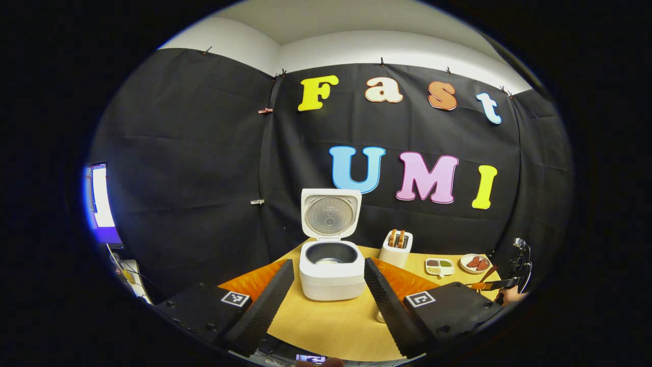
### What's the extra depth of the point at (449,143) beyond the white rice cooker @ (331,270) in millimetres?
Looks like 252mm.

### What's the extra depth of the point at (268,185) beyond the point at (218,156) in millimetres?
Looks like 328mm.

### What's the extra depth of the point at (235,137) beyond the point at (435,188) in millimetres?
Looks like 117mm.

### What's the extra depth of the point at (331,123) beyond the point at (192,141) in millimetres?
Looks like 311mm.

### Please compute the straight-line distance between the white rice cooker @ (331,270) and the point at (192,141). In millimetres, please.
Approximately 932mm.

